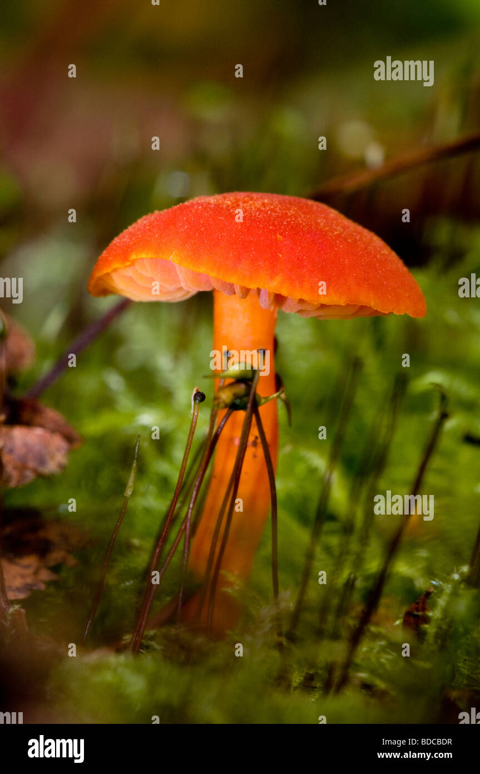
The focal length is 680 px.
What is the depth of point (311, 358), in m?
0.078
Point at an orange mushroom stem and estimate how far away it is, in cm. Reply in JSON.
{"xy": [253, 478], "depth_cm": 5.0}
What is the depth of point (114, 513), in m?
0.054
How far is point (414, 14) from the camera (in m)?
0.078
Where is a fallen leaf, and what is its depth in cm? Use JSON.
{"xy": [41, 419], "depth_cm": 5.6}
